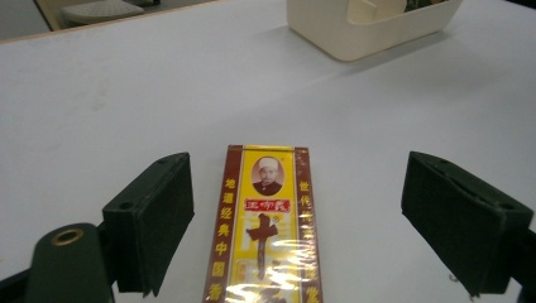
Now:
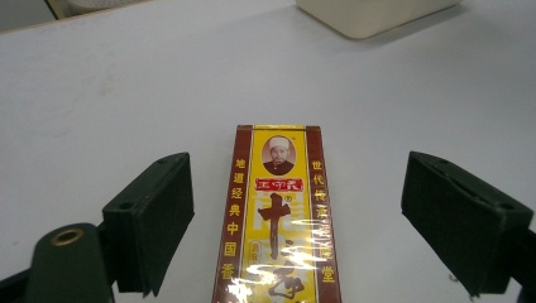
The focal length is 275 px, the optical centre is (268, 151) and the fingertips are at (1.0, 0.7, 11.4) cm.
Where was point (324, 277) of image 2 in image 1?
[309, 297]
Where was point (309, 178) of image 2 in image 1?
[296, 199]
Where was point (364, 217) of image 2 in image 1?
[349, 237]
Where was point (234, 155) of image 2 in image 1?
[224, 175]
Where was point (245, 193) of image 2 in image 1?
[234, 213]
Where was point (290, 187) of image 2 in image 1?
[277, 208]
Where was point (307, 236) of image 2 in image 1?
[293, 257]
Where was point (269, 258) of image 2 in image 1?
[255, 279]
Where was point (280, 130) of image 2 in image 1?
[269, 151]
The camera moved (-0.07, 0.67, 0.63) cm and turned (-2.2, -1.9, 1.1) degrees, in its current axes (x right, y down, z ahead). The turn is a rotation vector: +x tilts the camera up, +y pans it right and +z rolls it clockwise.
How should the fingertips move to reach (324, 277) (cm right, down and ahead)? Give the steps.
Same point in image 1: (309, 297)
Lens distortion: small
Without the rotation = (309, 297) rotated by (2.2, 1.9, -1.1) degrees = (320, 284)
Shift in y = 284 − 277 = 7 px, too small to triangulate
Depth ≈ 12.8 cm
Right of the camera = (x − centre x) × depth / focal length = (324 − 268) × 12.8 / 275 = 2.6 cm
Down from the camera = (y − centre y) × depth / focal length = (277 − 151) × 12.8 / 275 = 5.9 cm
From the fingertips = (right, down, depth) − fingertips = (2.6, 5.9, 12.8) − (1.0, 0.7, 11.4) = (1.6, 5.2, 1.4) cm
If I closed now, would that point be between the fingertips? no
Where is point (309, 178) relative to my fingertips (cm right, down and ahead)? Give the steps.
Same point in image 1: (296, 199)
Lens distortion: small
Without the rotation = (296, 199) rotated by (2.2, 1.9, -1.1) degrees = (306, 188)
Shift in y = 188 − 178 = 10 px
Pixels from centre = 188 − 151 = 37 px
Depth = (focal length × move down − pixels from centre × move ahead) / shift = (275 × 0.67 − 37 × 0.63) / 10 = (184.25 − 23.31) / 10 = 160.94 / 10 = 16.1 cm
Right of the camera = (x − centre x) × depth / focal length = (309 − 268) × 16.1 / 275 = 2.4 cm
Down from the camera = (y − centre y) × depth / focal length = (178 − 151) × 16.1 / 275 = 1.6 cm
From the fingertips = (right, down, depth) − fingertips = (2.4, 1.6, 16.1) − (1.0, 0.7, 11.4) = (1.4, 0.9, 4.7) cm
If I closed now, would that point be between the fingertips? no
